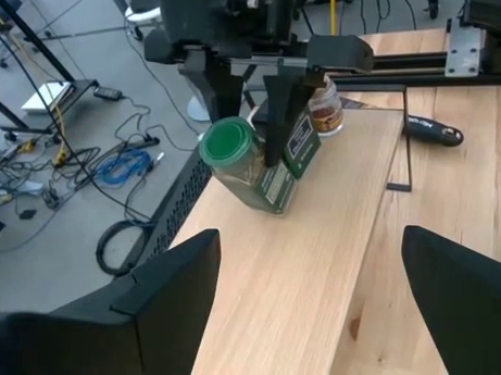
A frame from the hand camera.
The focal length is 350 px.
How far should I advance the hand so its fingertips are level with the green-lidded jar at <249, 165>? 16.9cm.
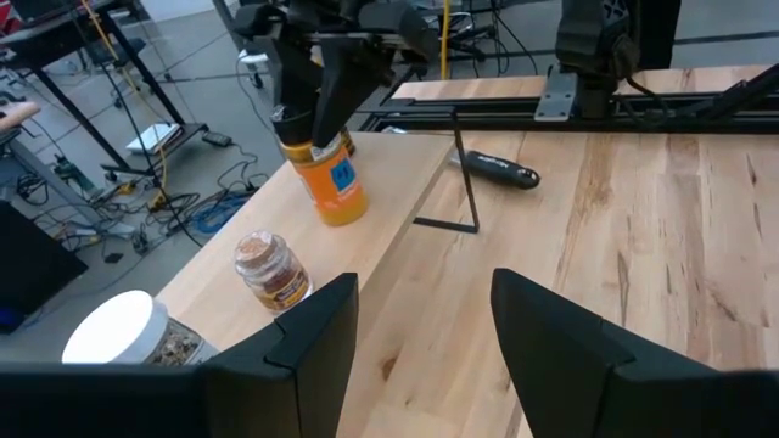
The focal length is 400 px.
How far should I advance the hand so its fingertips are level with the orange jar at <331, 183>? 23.6cm.
